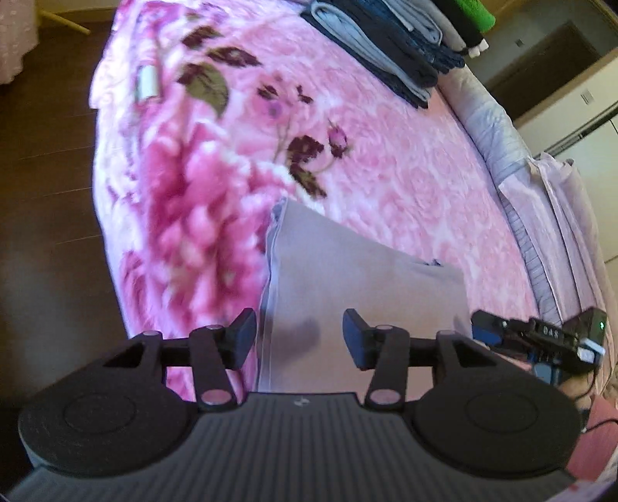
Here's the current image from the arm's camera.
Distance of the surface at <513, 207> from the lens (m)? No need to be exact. 0.61 m.
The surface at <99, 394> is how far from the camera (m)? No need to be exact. 0.05 m.
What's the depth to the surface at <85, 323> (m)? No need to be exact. 0.49 m.
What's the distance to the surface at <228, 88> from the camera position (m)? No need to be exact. 0.22 m.
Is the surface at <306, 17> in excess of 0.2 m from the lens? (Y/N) Y.
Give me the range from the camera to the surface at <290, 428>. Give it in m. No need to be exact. 0.05 m.
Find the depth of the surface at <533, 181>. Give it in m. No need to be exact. 0.57 m.
